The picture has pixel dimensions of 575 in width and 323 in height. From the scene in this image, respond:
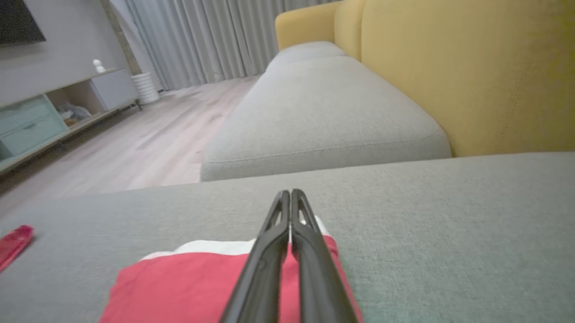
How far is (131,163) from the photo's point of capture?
1406mm

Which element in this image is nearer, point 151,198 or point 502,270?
point 502,270

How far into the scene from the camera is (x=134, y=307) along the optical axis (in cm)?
13.5

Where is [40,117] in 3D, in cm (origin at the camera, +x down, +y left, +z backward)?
(-48.0, 189.4, -160.7)

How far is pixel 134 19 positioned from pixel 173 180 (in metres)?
3.296

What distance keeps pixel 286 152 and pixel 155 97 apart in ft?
10.433

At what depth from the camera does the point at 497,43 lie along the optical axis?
335mm

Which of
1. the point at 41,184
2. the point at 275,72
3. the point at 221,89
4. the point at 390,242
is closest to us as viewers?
the point at 390,242

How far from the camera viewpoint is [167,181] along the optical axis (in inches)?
44.92

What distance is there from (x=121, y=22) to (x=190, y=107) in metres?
1.788

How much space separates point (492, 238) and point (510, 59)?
12.83 inches

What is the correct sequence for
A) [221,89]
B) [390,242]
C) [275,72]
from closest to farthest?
[390,242], [275,72], [221,89]

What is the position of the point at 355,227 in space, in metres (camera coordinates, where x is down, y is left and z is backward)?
(0.045, -0.064, -0.210)

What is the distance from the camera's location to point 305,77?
0.849 meters

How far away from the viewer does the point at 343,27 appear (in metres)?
1.635

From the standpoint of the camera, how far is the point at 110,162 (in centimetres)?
148.1

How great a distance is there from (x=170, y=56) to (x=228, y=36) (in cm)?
94.1

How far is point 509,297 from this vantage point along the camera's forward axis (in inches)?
5.53

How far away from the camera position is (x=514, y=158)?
0.289 meters

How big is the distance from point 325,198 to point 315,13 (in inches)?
101.01

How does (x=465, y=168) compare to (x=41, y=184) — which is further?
(x=41, y=184)

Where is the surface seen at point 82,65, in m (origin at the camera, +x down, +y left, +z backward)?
(-1.236, 2.203, -2.279)

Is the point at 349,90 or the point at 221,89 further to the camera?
the point at 221,89
